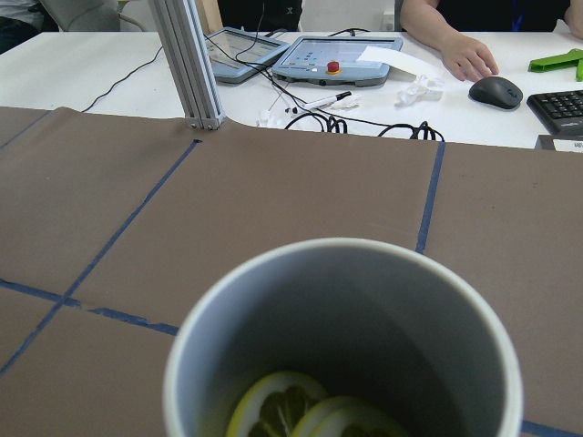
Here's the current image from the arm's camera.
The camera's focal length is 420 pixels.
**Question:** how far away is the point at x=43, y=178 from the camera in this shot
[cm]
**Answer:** It's 71.5 cm away.

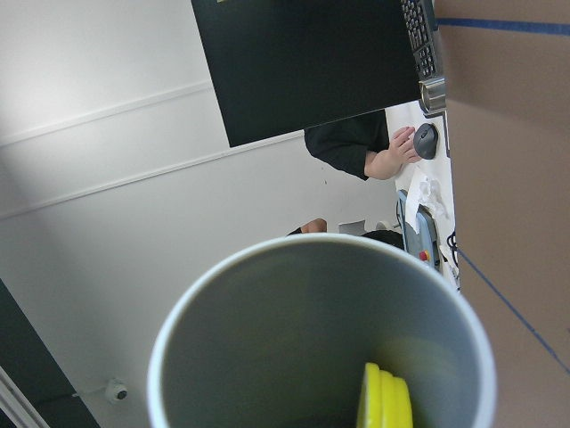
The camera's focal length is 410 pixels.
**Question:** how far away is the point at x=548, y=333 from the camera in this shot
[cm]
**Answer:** It's 53.7 cm away.

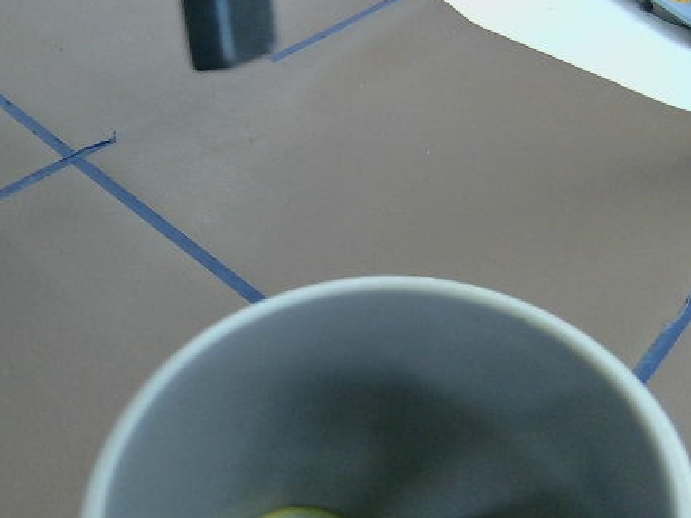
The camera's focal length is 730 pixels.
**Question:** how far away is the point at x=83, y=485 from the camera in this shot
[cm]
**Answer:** It's 36.3 cm away.

